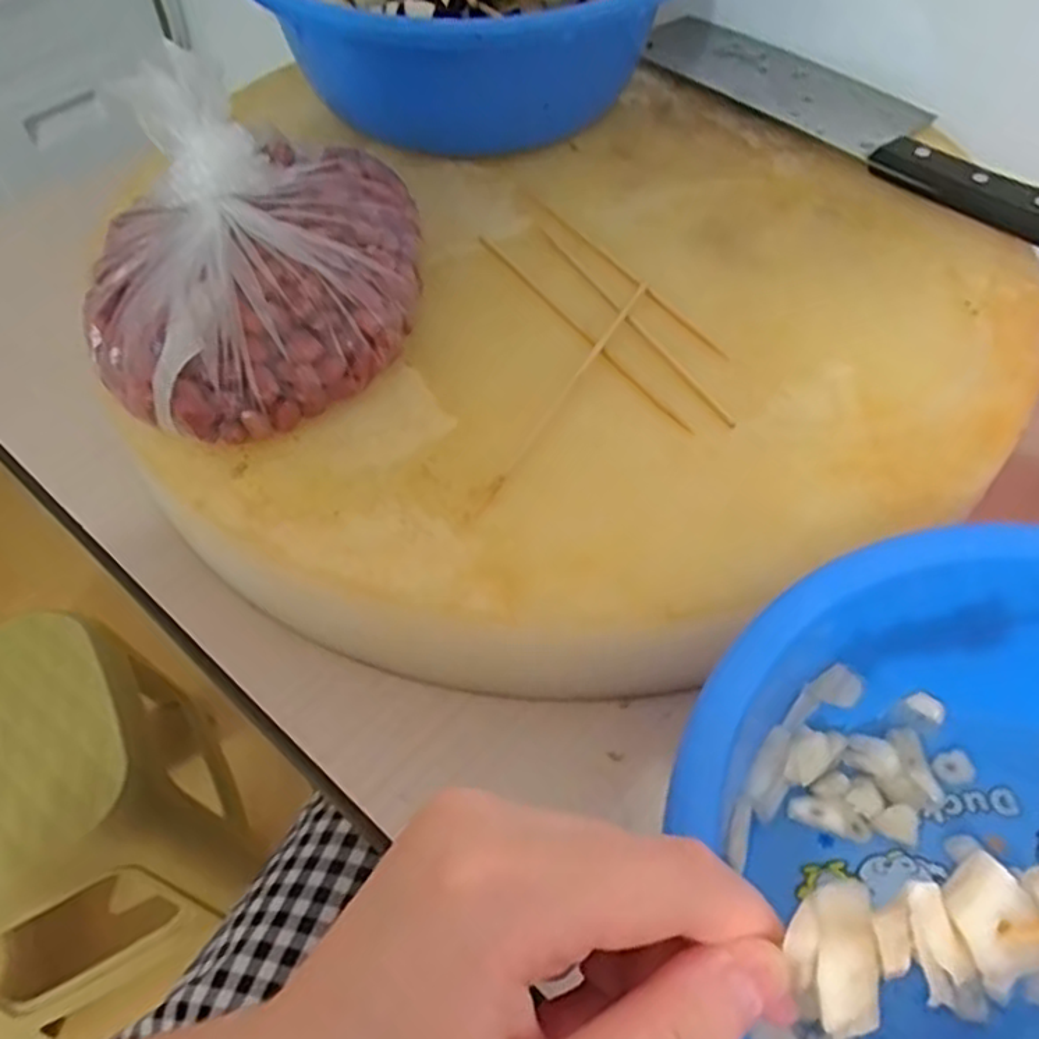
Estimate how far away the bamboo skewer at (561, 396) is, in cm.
31.8
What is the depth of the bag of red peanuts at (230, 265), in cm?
30.7
